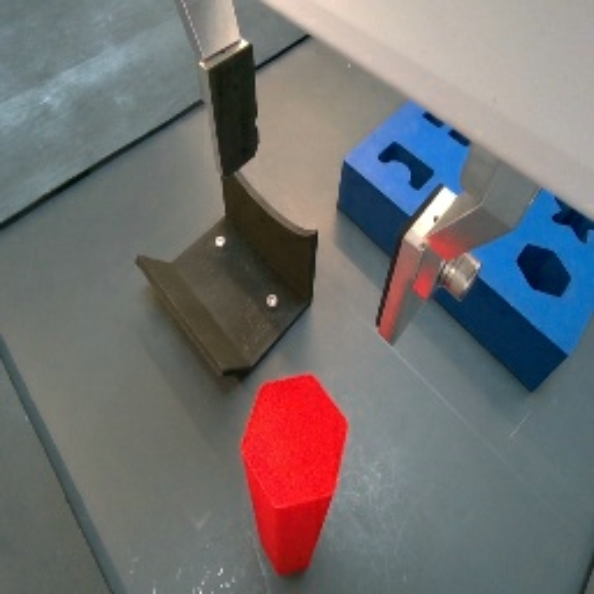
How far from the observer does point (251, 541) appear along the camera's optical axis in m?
0.254

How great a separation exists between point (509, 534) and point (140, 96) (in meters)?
0.498

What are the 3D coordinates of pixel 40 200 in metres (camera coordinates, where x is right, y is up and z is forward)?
(-0.277, 0.080, 0.398)

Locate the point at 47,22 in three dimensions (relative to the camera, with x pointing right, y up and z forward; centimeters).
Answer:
(-26.5, 22.5, 39.1)

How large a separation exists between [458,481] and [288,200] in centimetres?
26.2

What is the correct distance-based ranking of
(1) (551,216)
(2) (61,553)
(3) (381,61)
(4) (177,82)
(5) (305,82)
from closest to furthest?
1. (3) (381,61)
2. (2) (61,553)
3. (1) (551,216)
4. (4) (177,82)
5. (5) (305,82)

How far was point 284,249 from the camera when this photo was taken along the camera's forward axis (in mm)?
322

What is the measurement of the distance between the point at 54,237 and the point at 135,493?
231mm

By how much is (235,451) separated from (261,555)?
5.9cm

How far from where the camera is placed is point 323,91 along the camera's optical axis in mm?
498

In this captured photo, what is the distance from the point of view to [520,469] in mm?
278

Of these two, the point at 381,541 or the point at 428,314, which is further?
the point at 428,314

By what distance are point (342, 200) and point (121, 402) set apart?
259 millimetres

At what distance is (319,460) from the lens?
13.4 cm

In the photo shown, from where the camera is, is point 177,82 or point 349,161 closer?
point 349,161

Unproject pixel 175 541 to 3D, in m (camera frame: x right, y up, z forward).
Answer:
(-0.081, -0.130, 0.253)

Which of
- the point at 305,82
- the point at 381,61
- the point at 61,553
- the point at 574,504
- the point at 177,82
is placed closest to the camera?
the point at 381,61

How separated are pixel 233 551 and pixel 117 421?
0.122m

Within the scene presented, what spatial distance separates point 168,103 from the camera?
18.00 inches

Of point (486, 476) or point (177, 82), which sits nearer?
point (486, 476)

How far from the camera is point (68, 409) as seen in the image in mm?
294

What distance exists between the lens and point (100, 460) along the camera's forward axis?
277 millimetres

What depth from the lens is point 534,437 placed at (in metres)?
0.290
